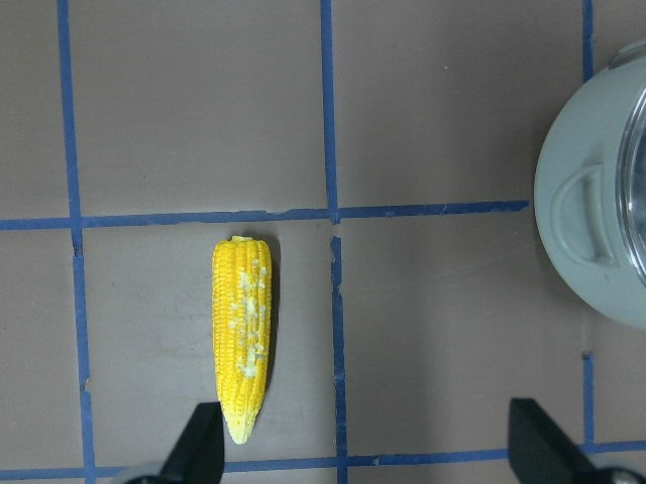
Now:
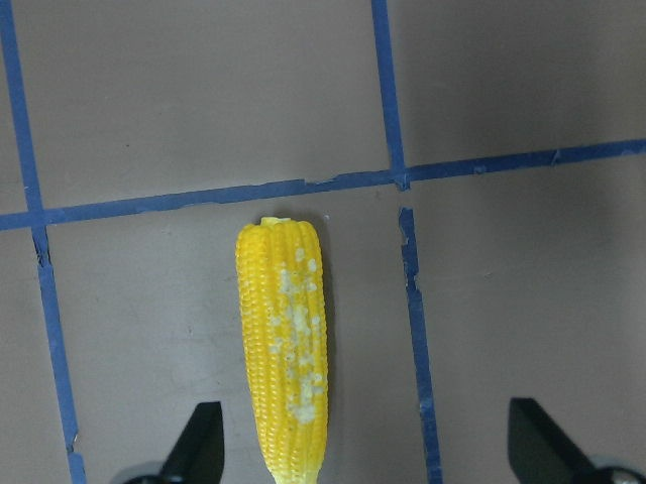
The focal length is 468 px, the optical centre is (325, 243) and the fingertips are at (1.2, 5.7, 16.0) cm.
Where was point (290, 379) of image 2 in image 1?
[240, 347]
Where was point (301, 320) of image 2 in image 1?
[252, 307]
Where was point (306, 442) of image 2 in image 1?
[248, 391]
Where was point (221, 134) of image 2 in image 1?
[210, 175]
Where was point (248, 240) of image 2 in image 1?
[221, 250]
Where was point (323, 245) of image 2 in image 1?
[274, 258]
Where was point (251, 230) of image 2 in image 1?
[224, 244]
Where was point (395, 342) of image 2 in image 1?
[321, 330]
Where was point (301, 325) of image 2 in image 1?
[251, 311]
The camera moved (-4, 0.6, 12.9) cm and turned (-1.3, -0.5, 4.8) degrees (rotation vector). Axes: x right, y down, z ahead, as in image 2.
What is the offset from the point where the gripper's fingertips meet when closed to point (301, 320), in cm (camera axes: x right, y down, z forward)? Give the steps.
Same point in image 1: (252, 307)
Lens distortion: small
Without the rotation = (252, 307) rotated by (1.3, 0.5, -4.8) degrees = (262, 302)
Disparity in x = 262 - 301 = -39 px
Pixels from centre = 262 - 325 = -63 px
Depth = (focal length * move right - pixels from centre * move ahead) / disparity = (468 * (-4) - (-63) * 12.9) / (-39) = (-1872 - (-812.7)) / (-39) = -1059.3 / (-39) = 27.2 cm
Right of the camera = (x - centre x) * depth / focal length = (301 - 325) * 27.2 / 468 = -1.4 cm
Down from the camera = (y - centre y) * depth / focal length = (320 - 243) * 27.2 / 468 = 4.5 cm
Offset = (right, down, depth) - fingertips = (-1.4, 4.5, 27.2) - (1.2, 5.7, 16.0) = (-2.6, -1.2, 11.2) cm
Is that point where the fingertips would close? no
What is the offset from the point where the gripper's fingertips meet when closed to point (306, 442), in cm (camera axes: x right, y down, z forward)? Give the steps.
Same point in image 1: (248, 391)
Lens distortion: small
Without the rotation = (248, 391) rotated by (1.3, 0.5, -4.8) degrees = (265, 385)
Disparity in y = 385 - 442 = -57 px
Pixels from centre = 385 - 243 = 142 px
Depth = (focal length * move down - pixels from centre * move ahead) / disparity = (468 * 0.6 - 142 * 12.9) / (-57) = (280.8 - 1831.8) / (-57) = -1551 / (-57) = 27.2 cm
Right of the camera = (x - centre x) * depth / focal length = (306 - 325) * 27.2 / 468 = -1.1 cm
Down from the camera = (y - centre y) * depth / focal length = (442 - 243) * 27.2 / 468 = 11.6 cm
Offset = (right, down, depth) - fingertips = (-1.1, 11.6, 27.2) - (1.2, 5.7, 16.0) = (-2.3, 5.9, 11.2) cm
Is that point where the fingertips would close? no
